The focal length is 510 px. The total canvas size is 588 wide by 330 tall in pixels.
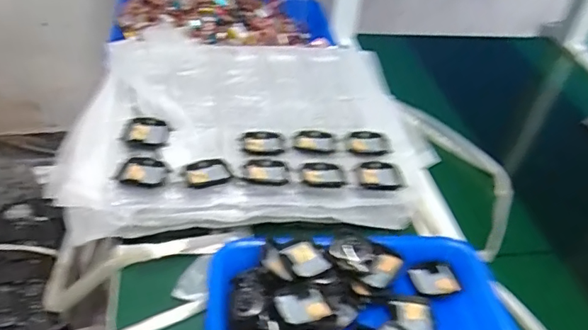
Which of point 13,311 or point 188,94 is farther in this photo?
point 13,311

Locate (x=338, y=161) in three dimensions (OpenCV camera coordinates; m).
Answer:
(0.046, -0.003, 0.523)

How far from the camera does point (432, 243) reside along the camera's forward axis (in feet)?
1.56

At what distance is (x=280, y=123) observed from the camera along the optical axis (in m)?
0.56

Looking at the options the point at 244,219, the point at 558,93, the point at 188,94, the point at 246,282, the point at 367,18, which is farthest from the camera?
the point at 367,18

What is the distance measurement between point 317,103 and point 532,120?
0.56 m

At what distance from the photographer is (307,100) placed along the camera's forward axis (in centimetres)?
59.4

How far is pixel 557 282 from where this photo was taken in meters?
0.97

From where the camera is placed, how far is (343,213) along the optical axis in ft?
1.62

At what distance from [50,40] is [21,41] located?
76mm

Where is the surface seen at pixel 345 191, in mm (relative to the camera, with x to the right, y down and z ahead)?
(50, 26, 493)

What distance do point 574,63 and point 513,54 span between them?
0.10 metres

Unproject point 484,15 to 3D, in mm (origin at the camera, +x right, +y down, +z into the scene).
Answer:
(567, -443, 1510)

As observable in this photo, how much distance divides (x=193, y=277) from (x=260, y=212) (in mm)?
86

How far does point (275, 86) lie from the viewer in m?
0.61

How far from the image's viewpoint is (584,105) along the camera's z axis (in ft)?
2.90

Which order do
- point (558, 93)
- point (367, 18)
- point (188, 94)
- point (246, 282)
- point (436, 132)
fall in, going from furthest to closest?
1. point (367, 18)
2. point (558, 93)
3. point (436, 132)
4. point (188, 94)
5. point (246, 282)

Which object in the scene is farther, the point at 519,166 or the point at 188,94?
the point at 519,166

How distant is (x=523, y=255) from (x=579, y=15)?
1.486ft

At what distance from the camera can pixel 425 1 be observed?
1429mm

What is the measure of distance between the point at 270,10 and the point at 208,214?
38.2cm

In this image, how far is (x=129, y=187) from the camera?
468 mm
